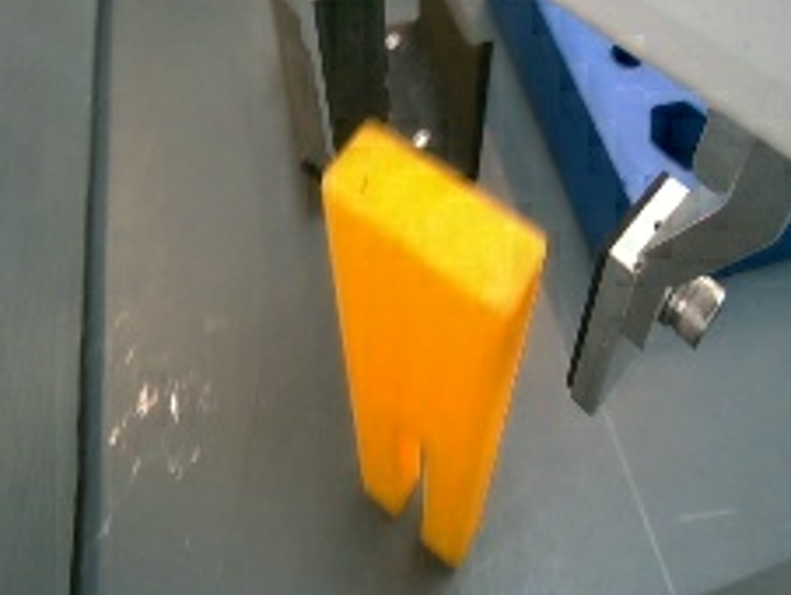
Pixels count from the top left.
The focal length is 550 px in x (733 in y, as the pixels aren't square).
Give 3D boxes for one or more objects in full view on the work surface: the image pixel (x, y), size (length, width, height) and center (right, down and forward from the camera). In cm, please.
- orange plastic block: [435, 281], [5.4, 2.3, 15.0], [1.1, 3.4, 18.7] cm

